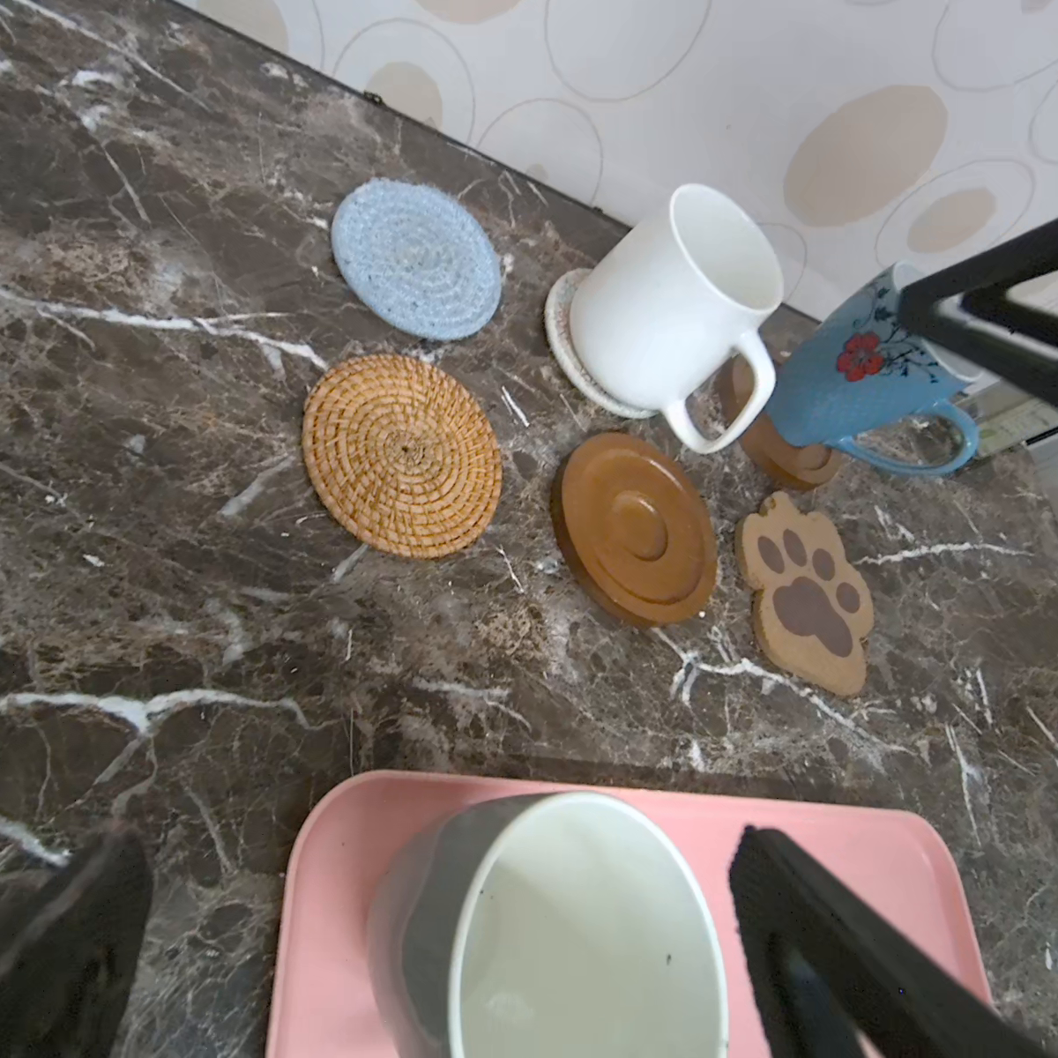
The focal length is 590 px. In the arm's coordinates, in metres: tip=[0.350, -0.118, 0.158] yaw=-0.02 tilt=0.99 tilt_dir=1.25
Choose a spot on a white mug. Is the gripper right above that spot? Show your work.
White mug: at (681, 292)
Where the gripper would land: (268, 857)
Error right in the picture: about 0.163 m
Error up in the picture: about 0.241 m
Picture right, in the arm's axes = (cos(yaw), sin(yaw)) = (cos(-0.02), sin(-0.02)) = (1.000, -0.020)
Picture up, in the arm's axes = (-sin(yaw), cos(yaw)) = (0.020, 1.000)
Move = error right * picture right + error up * picture up = 0.163 * (1.000, -0.020) + 0.241 * (0.020, 1.000) = (0.168, 0.238) m
New position = tip + move = (0.350, -0.118) + (0.168, 0.238) = (0.518, 0.120) m
Distance to move = sqrt(0.168^2 + 0.238^2) = 0.291 m
Lined up (within 0.02 m)? 0.291 >= 0.02, so no
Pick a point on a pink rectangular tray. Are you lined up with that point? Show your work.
Pink rectangular tray: at (882, 850)
Where the gripper would land: (268, 857)
Error right in the picture: about 0.338 m
Error up in the picture: about -0.001 m
Picture right, in the arm's axes = (cos(yaw), sin(yaw)) = (cos(-0.02), sin(-0.02)) = (1.000, -0.020)
Picture up, in the arm's axes = (-sin(yaw), cos(yaw)) = (0.020, 1.000)
Move = error right * picture right + error up * picture up = 0.338 * (1.000, -0.020) + (-0.001) * (0.020, 1.000) = (0.338, -0.008) m
New position = tip + move = (0.350, -0.118) + (0.338, -0.008) = (0.688, -0.126) m
Distance to move = sqrt(0.338^2 + (-0.008)^2) = 0.338 m
Lined up (within 0.02 m)? 0.338 >= 0.02, so no
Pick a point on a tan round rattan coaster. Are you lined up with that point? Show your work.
Tan round rattan coaster: at (399, 443)
Where the gripper would land: (268, 857)
Error right in the picture: about 0.041 m
Error up in the picture: about 0.172 m
Picture right, in the arm's axes = (cos(yaw), sin(yaw)) = (cos(-0.02), sin(-0.02)) = (1.000, -0.020)
Picture up, in the arm's axes = (-sin(yaw), cos(yaw)) = (0.020, 1.000)
Move = error right * picture right + error up * picture up = 0.041 * (1.000, -0.020) + 0.172 * (0.020, 1.000) = (0.044, 0.171) m
New position = tip + move = (0.350, -0.118) + (0.044, 0.171) = (0.394, 0.053) m
Distance to move = sqrt(0.044^2 + 0.171^2) = 0.177 m
Lined up (within 0.02 m)? 0.177 >= 0.02, so no
